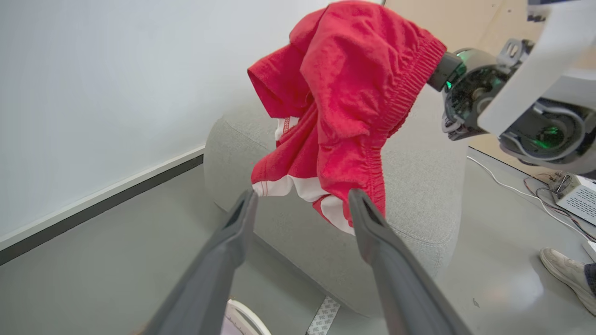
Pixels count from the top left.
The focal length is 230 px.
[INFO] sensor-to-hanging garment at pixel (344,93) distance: 0.172 m.
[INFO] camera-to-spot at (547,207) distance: 1.083 m.
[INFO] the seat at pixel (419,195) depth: 0.406 m.
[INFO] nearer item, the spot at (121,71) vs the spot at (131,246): The spot at (121,71).
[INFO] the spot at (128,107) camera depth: 0.542 m.
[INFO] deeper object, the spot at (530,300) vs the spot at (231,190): The spot at (530,300).
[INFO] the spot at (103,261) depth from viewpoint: 0.531 m.
